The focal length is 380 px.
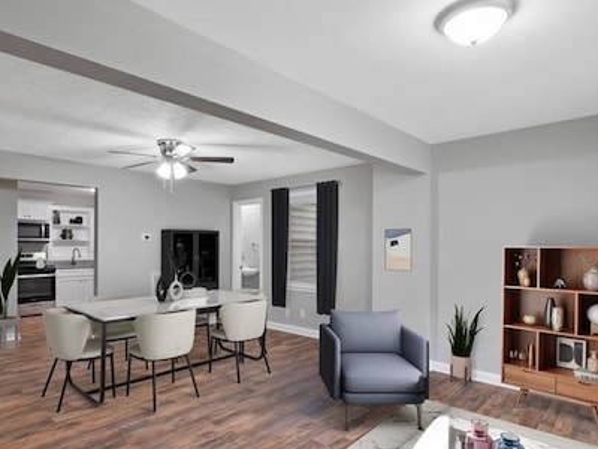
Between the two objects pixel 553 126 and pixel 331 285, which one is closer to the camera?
pixel 553 126

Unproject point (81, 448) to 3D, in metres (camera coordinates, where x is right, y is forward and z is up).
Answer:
(-1.50, 2.40, -1.54)

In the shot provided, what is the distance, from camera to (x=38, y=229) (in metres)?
7.03

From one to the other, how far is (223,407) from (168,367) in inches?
51.3

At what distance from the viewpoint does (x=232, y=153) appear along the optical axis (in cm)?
471

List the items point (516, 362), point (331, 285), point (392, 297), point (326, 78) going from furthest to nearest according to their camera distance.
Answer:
1. point (331, 285)
2. point (392, 297)
3. point (516, 362)
4. point (326, 78)

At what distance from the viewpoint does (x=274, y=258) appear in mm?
6253

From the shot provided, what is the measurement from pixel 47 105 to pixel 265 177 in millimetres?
3690

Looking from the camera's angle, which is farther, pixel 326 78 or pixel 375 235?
pixel 375 235

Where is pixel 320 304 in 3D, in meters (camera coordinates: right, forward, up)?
(0.28, 5.66, -1.20)

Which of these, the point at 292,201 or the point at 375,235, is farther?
the point at 292,201

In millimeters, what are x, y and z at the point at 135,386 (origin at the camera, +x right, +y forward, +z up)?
(-1630, 3540, -1606)

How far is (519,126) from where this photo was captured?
13.1ft

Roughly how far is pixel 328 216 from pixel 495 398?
3005 mm

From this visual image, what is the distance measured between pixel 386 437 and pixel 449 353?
6.13 feet

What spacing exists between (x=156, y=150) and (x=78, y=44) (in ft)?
10.4

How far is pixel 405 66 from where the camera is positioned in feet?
8.59

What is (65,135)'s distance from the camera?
3846 mm

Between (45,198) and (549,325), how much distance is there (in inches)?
325

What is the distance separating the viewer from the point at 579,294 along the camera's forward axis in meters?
3.43

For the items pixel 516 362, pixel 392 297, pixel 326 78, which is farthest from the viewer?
pixel 392 297

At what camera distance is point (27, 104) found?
297cm

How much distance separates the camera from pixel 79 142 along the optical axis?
4146 millimetres
